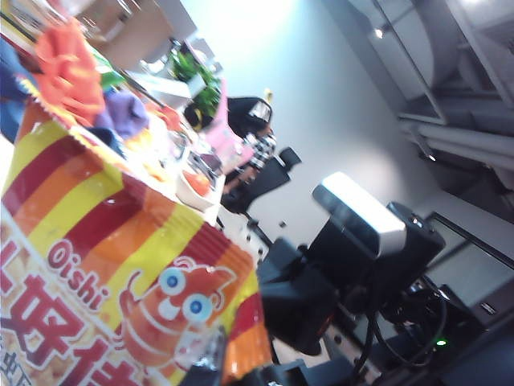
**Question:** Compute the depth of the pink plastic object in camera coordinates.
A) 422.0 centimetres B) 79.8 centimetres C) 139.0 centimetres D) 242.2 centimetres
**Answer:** C)

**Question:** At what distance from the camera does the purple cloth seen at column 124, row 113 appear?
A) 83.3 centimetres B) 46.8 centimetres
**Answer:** A)

